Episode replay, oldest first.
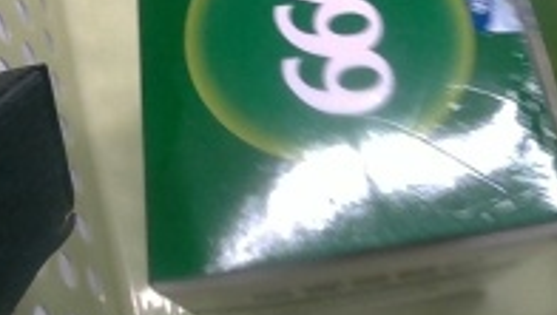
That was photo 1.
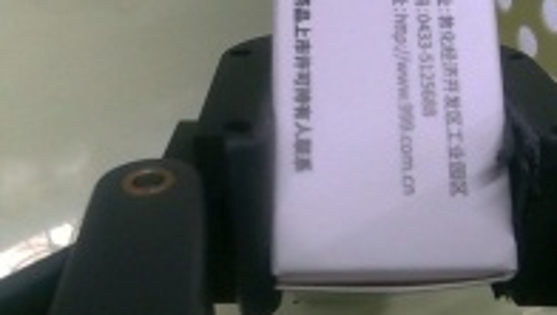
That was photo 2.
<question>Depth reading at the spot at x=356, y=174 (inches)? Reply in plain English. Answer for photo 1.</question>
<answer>I'd estimate 4.1 in.</answer>
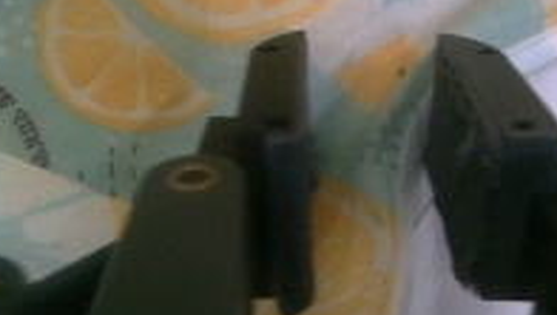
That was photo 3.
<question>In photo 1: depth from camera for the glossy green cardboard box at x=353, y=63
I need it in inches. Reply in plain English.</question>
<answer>It's about 4.4 in away.</answer>
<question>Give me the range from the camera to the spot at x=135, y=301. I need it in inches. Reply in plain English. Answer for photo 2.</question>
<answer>It's about 2.4 in away.</answer>
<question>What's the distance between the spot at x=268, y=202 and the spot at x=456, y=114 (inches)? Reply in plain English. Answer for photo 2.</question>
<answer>My estimate is 1.2 in.</answer>
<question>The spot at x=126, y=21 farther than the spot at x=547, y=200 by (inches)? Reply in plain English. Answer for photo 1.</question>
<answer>Roughly 4.5 in.</answer>
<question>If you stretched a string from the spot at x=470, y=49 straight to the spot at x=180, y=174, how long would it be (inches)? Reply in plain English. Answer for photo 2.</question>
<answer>Just about 1.8 in.</answer>
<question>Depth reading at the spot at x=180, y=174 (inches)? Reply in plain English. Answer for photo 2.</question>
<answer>Estimated at 3.3 in.</answer>
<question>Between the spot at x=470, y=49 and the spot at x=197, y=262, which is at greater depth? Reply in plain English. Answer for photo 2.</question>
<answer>The spot at x=470, y=49, it's more distant.</answer>
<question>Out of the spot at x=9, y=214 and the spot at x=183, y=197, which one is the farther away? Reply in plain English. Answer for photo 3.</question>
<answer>the spot at x=9, y=214</answer>
